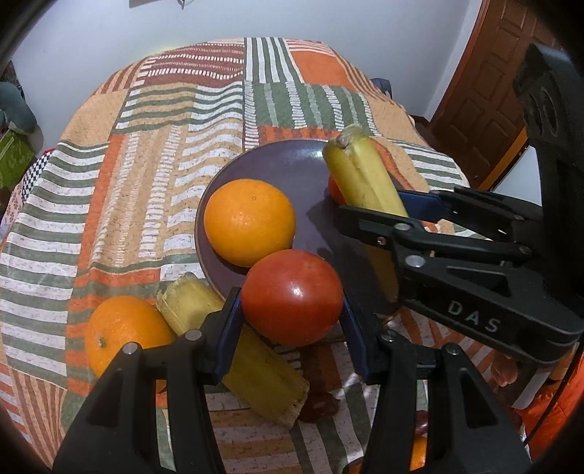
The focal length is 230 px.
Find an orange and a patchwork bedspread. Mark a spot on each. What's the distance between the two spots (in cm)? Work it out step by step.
Orange: at (249, 223), depth ≈ 13.3 cm
Patchwork bedspread: at (163, 146), depth ≈ 21.5 cm
Gap in the image plane ≈ 15.8 cm
Depth gap = 21.5 − 13.3 = 8.2 cm
Total distance = √(gap in the image plane² + depth gap²) = √(15.8² + 8.2²) = 17.8 cm
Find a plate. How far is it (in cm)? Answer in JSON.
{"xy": [292, 164], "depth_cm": 21.2}
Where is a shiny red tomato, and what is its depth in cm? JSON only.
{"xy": [292, 297], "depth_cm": 8.8}
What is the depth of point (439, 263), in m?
0.065
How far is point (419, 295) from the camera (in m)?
0.064
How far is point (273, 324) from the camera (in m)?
0.089
